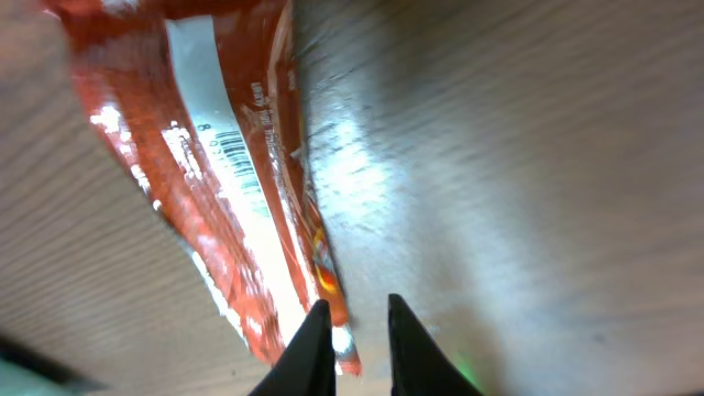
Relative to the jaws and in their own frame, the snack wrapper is 3.9 cm left, 6.3 cm up and 1.7 cm forward.
